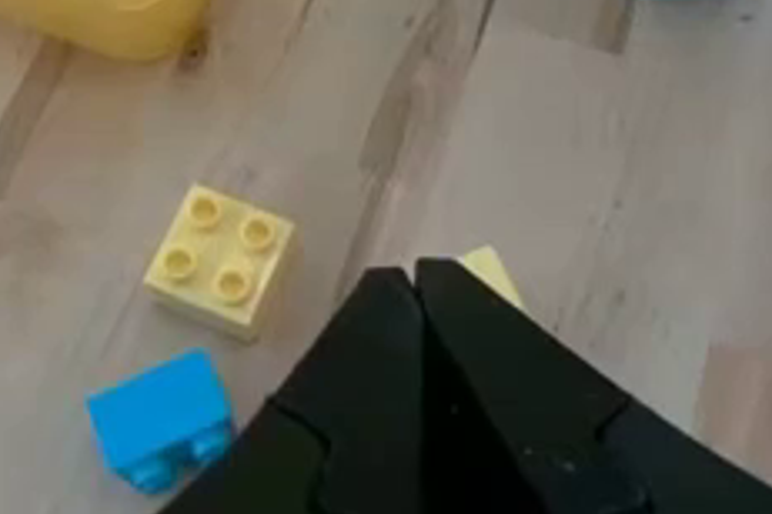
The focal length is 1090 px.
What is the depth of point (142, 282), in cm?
31.2
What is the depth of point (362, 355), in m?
0.08
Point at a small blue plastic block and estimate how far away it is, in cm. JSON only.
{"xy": [158, 418], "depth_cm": 26.4}
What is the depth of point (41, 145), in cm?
33.1
